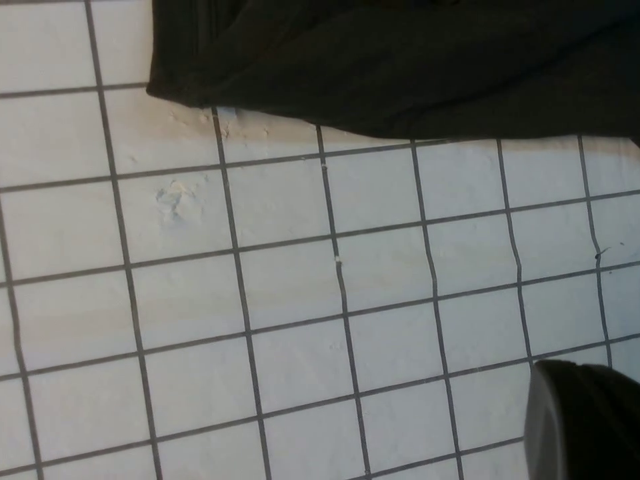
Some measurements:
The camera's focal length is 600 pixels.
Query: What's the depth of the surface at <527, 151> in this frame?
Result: It's roughly 0.323m from the lens.
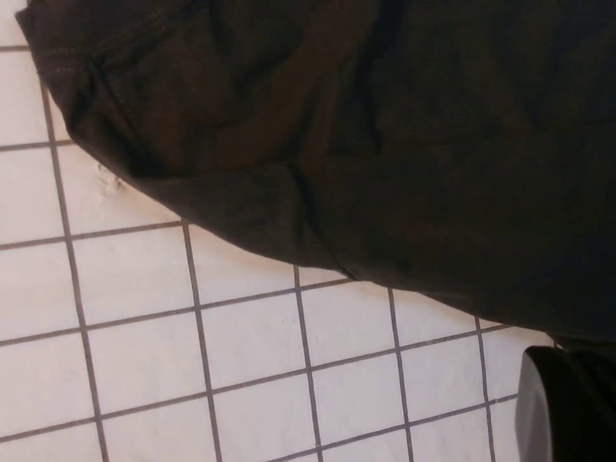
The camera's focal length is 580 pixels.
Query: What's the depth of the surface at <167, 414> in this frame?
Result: It's roughly 0.274m from the lens.
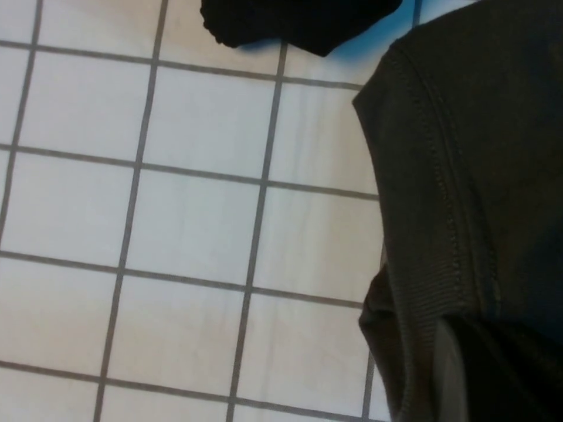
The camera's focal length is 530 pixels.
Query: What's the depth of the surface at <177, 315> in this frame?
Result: It's roughly 0.199m from the lens.
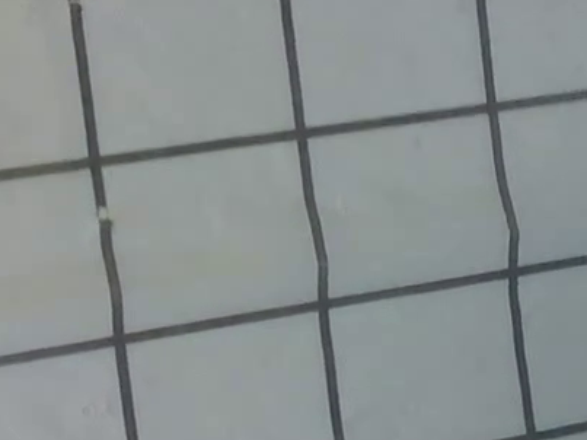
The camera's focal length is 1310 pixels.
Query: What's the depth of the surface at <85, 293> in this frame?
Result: It's roughly 0.284m from the lens.
